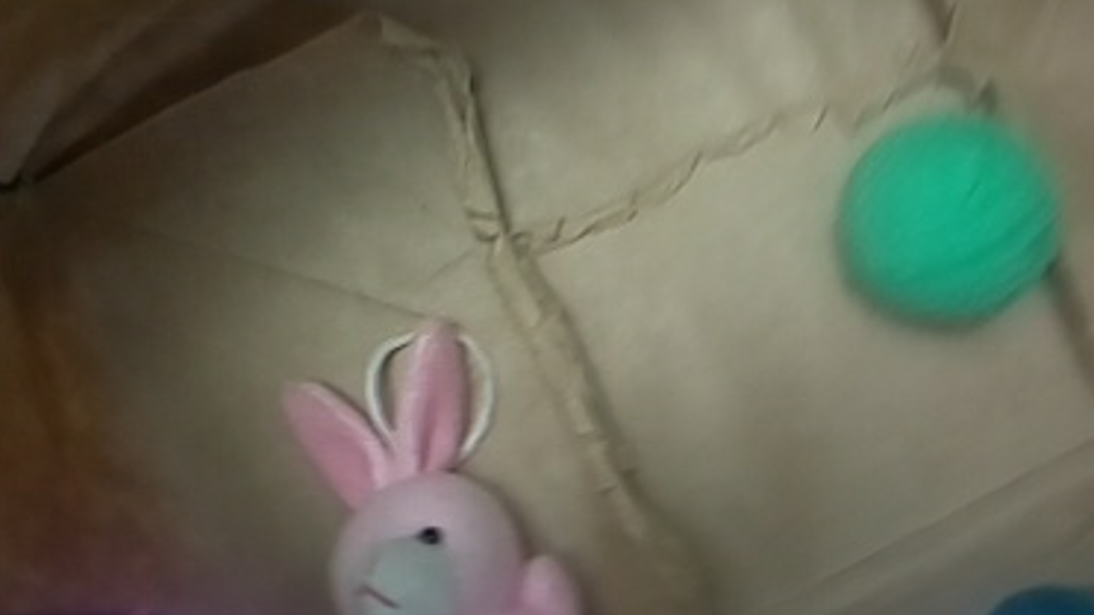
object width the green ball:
4.0cm
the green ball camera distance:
17.8cm
